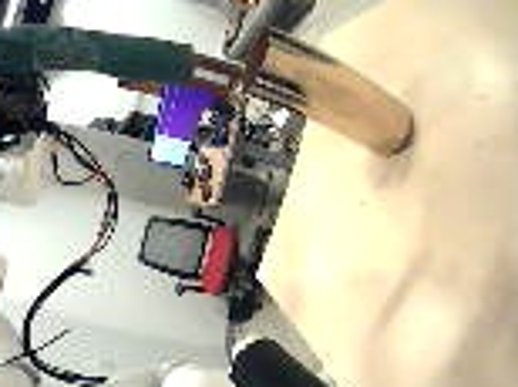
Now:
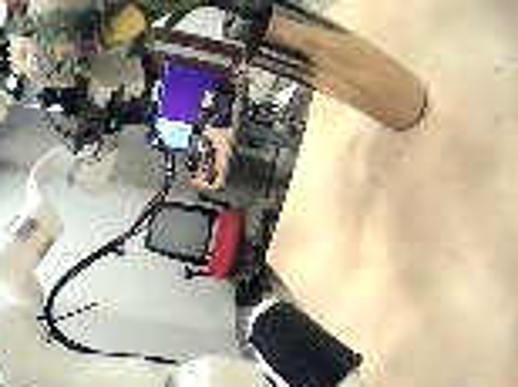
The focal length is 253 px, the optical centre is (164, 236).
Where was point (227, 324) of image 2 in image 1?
[219, 338]
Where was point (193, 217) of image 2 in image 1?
[187, 233]
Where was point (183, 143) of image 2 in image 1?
[180, 159]
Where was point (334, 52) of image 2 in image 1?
[327, 83]
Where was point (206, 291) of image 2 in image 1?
[200, 303]
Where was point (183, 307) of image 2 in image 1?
[177, 318]
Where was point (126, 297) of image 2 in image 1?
[121, 309]
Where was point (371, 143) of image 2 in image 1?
[360, 169]
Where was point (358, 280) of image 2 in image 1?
[344, 303]
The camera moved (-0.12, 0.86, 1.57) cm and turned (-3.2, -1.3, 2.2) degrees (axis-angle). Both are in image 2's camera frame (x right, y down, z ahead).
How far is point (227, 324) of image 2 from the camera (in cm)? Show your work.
Same point in image 1: (219, 338)
Lens distortion: too large to triangulate
Depth by eye: about 218.3 cm
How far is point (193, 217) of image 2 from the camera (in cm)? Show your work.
Same point in image 1: (187, 233)
Lens distortion: small
With the camera's turn undone = (187, 233) rotated by (3.2, 1.3, -2.2) degrees = (192, 218)
Disparity in x = 192 - 193 = -1 px, too small to triangulate
Depth by eye: about 207.1 cm
